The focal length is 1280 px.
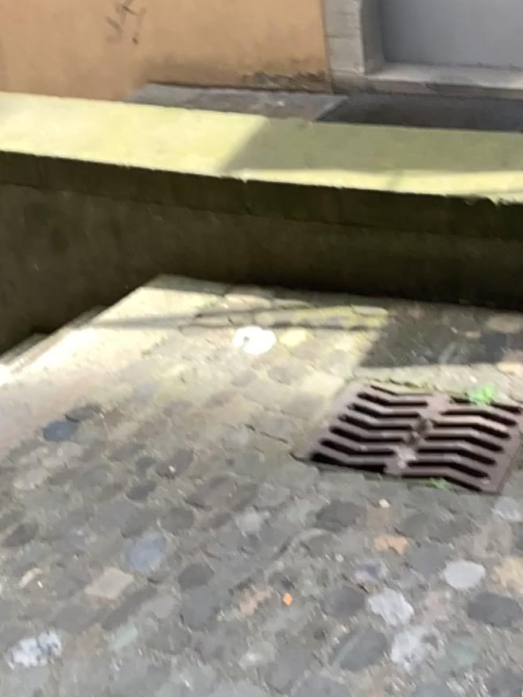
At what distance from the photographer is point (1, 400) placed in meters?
3.46

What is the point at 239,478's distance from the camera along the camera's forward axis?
302 cm

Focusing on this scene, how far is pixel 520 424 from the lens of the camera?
3.06 metres

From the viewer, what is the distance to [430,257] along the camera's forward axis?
11.7ft

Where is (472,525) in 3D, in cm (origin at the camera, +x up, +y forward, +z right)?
(-37, 275, 45)

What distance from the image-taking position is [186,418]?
3.29 metres

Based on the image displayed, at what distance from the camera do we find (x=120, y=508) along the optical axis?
9.75 ft

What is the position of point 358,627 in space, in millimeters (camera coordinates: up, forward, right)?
(-529, 2512, 188)

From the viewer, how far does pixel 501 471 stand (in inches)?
114

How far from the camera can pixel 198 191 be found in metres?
3.87

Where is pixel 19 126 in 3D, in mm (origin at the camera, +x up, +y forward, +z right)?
(755, 4319, -825)

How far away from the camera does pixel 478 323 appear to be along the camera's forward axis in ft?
11.5
